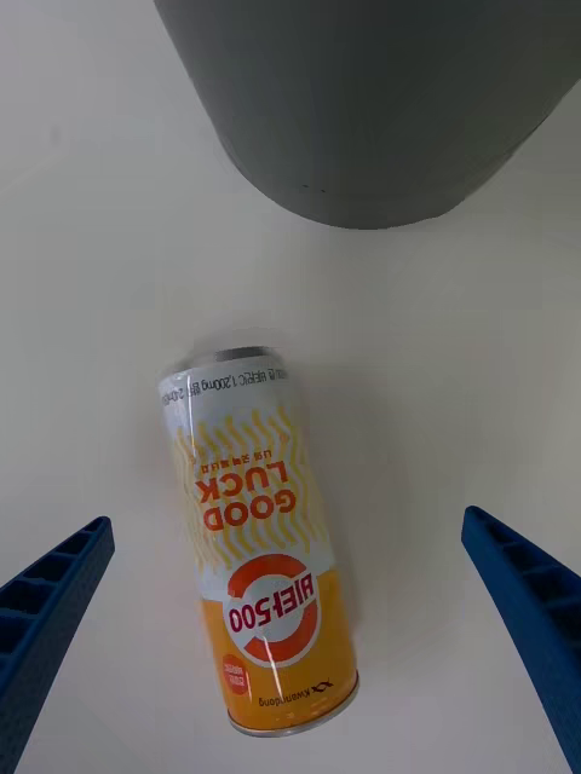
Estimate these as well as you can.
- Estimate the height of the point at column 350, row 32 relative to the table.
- 11.9 cm
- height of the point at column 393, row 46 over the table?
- 11.6 cm
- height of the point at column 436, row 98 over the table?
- 9.6 cm
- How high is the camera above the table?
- 21.9 cm
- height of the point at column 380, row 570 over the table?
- 0.0 cm
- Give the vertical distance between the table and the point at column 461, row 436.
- 0.0 cm
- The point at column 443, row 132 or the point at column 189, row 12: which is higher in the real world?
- the point at column 189, row 12
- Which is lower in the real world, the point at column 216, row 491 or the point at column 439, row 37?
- the point at column 216, row 491
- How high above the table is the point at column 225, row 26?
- 10.9 cm
